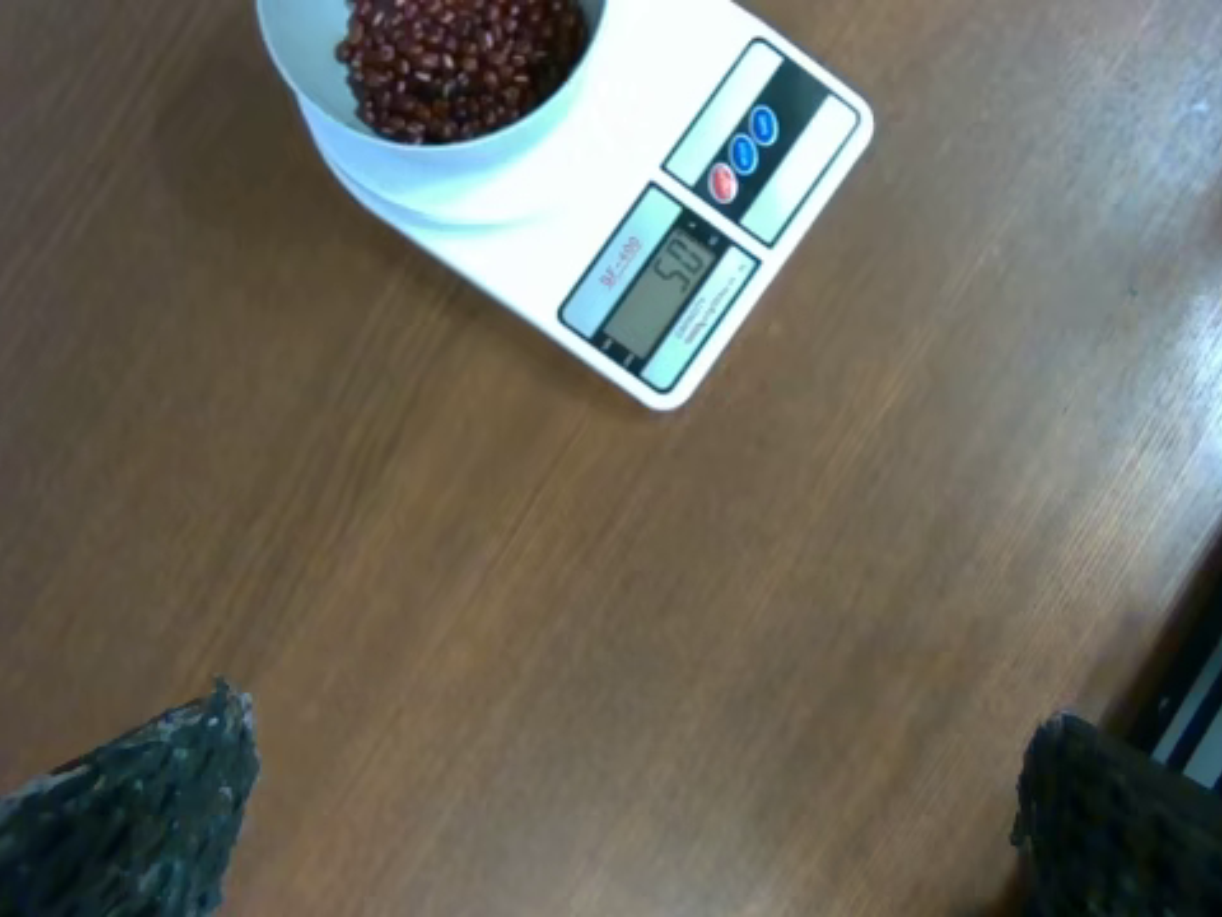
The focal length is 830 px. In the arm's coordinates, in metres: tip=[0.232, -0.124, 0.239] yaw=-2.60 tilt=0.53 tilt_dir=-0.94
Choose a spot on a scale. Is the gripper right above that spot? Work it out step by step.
Scale: at (625, 220)
Spot straight below the gripper: (681, 581)
Offset right in the picture ~ -0.022 m
Offset up in the picture ~ 0.145 m
Picture right, in the arm's axes = (cos(yaw), sin(yaw)) = (cos(-2.60), sin(-2.60)) = (-0.857, -0.516)
Picture up, in the arm's axes = (-sin(yaw), cos(yaw)) = (0.516, -0.857)
Move = offset right * picture right + offset up * picture up = -0.022 * (-0.857, -0.516) + 0.145 * (0.516, -0.857) = (0.094, -0.113) m
New position = tip + move = (0.232, -0.124) + (0.094, -0.113) = (0.326, -0.237) m
Distance to move = sqrt(0.094**2 + (-0.113)**2) = 0.147 m
Lined up (within 0.02 m)? 0.147 >= 0.02, so no
